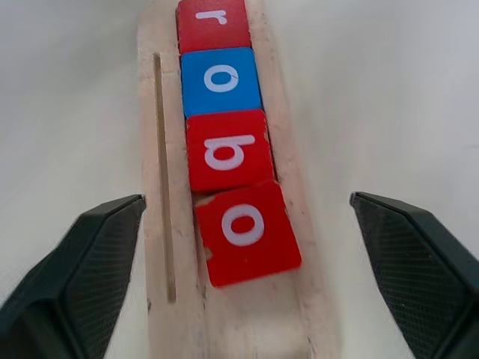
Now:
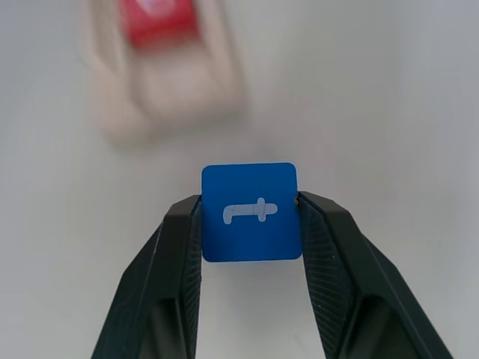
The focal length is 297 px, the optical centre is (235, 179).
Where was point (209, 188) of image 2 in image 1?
moved
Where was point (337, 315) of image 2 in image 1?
on the gripper
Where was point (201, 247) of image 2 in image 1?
on the gripper
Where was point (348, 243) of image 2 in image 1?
on the gripper
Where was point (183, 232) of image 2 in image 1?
on the gripper
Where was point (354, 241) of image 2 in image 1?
on the gripper
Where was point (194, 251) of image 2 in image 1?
on the gripper
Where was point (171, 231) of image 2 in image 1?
on the gripper
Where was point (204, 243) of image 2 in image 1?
on the gripper
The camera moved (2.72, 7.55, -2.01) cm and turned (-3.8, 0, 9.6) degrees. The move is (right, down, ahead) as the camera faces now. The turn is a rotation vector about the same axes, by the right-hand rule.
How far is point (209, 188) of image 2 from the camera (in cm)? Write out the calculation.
In image 1: it moved, so can't triangulate
Estimated depth: about 9.7 cm
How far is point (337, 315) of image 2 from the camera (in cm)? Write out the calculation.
In image 1: it moves with the camera, so can't triangulate
Estimated depth: about 6.5 cm
